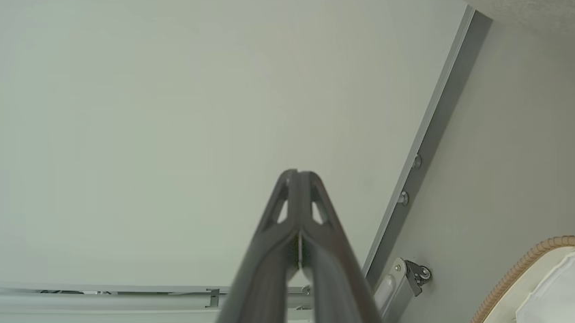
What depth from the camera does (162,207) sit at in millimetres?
739

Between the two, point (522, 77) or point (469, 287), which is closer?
point (522, 77)

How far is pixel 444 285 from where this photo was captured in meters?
0.718

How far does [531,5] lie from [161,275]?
886 millimetres

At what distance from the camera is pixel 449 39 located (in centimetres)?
62.0

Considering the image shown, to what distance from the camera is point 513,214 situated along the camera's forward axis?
562 millimetres

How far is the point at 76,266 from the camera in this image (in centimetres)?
79.6

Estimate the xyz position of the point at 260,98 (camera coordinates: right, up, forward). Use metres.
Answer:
(-0.051, 0.121, 0.639)

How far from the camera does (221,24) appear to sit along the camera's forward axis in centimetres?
56.2

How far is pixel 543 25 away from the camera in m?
0.232

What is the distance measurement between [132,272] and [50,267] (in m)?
0.188

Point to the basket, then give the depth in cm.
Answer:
[519, 270], 37.8 cm

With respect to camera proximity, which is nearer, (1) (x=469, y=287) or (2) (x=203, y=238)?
(1) (x=469, y=287)

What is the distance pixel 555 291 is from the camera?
1.256ft

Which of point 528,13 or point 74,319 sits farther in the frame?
point 74,319

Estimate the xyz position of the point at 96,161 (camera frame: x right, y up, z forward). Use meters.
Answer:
(-0.378, 0.000, 0.657)

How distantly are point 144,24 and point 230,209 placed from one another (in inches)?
16.51

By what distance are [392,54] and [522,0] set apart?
0.412 m
